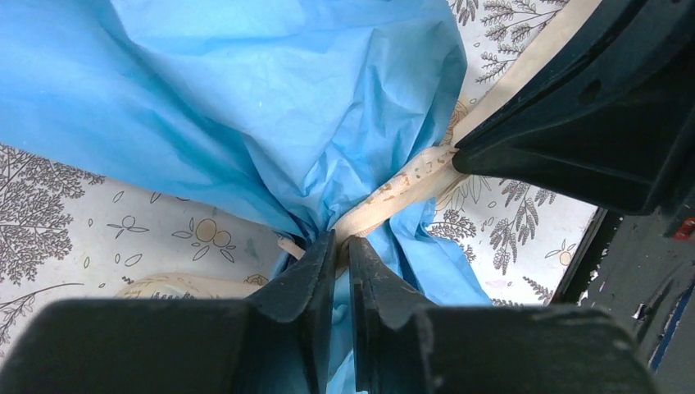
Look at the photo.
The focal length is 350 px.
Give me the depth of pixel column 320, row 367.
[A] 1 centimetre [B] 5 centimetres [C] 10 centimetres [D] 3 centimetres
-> C
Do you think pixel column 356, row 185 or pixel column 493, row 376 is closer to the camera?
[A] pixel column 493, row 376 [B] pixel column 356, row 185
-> A
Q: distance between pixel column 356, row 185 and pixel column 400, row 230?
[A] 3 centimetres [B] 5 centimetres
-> A
